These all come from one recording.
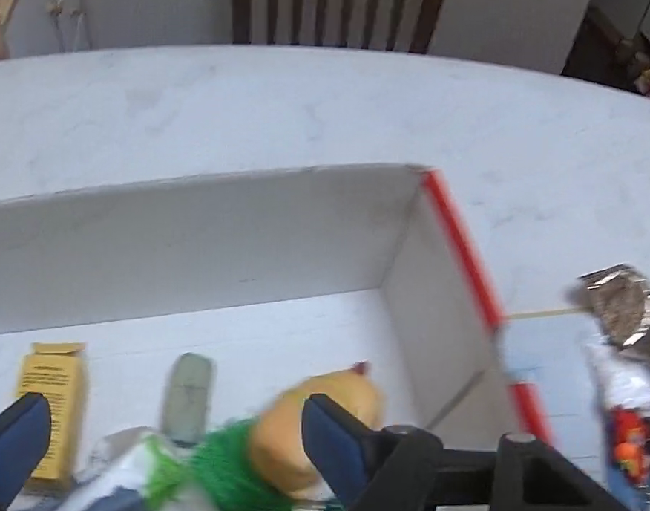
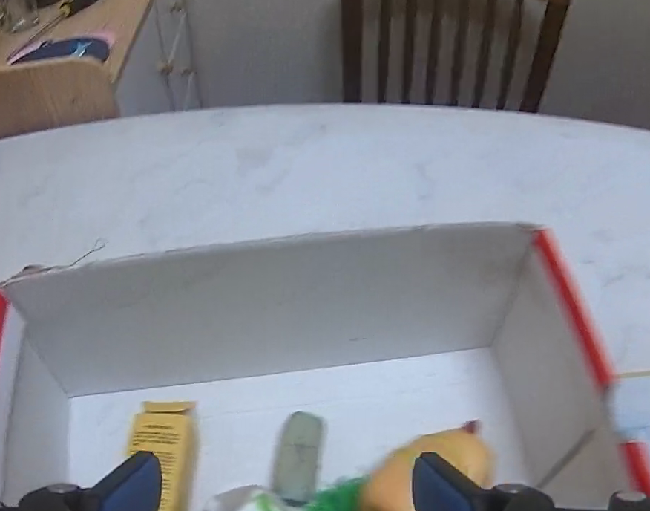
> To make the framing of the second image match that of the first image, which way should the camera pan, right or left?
right
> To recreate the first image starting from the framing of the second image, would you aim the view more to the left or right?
right
